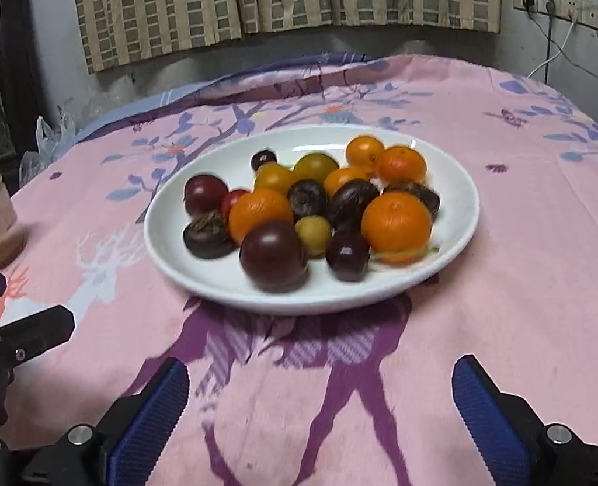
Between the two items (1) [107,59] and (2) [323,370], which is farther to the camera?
(1) [107,59]

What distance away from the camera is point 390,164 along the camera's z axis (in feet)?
0.91

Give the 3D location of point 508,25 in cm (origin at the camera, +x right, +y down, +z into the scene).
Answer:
(63.5, -69.5, 83.1)

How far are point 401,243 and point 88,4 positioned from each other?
1.47m

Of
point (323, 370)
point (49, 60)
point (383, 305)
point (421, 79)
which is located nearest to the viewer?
point (323, 370)

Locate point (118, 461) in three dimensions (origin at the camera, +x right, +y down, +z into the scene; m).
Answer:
(-0.041, 0.048, 0.062)

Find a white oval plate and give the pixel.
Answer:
(454, 238)

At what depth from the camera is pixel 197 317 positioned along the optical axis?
0.22m

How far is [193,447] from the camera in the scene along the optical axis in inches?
5.97

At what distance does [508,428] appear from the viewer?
0.217 feet

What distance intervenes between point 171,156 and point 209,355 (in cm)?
33.4

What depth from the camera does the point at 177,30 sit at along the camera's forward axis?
0.95 m

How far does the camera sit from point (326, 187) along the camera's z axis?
0.27m

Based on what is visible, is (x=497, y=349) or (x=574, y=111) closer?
(x=497, y=349)

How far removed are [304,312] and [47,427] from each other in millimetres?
179

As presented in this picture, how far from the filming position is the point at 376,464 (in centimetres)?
13.6

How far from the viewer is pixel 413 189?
254mm

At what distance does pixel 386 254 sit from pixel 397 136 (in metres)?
0.17
